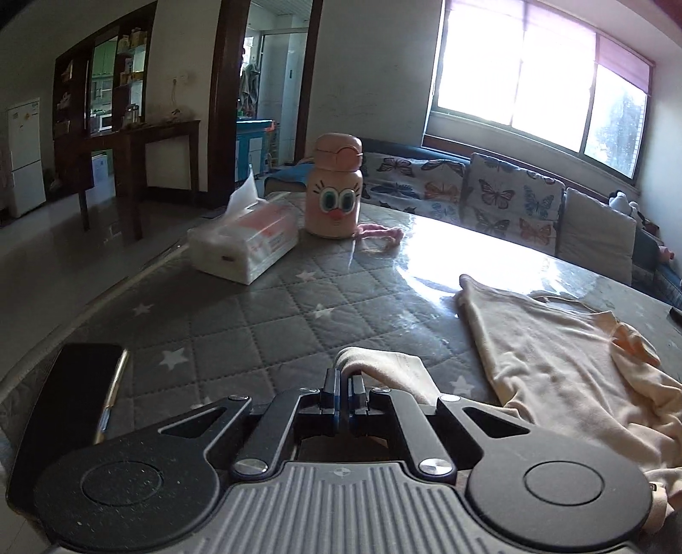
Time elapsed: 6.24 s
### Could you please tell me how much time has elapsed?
6.24 seconds

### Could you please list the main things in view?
A phone, a box of tissues, a bottle with a cartoon face, a cream garment, a sofa with cushions and a window are in view, along with the gripper.

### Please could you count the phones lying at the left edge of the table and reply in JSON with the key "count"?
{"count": 1}

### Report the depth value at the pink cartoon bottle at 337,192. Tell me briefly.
Looks like 0.42 m.

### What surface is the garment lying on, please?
A table with a grey, star-patterned quilted cover.

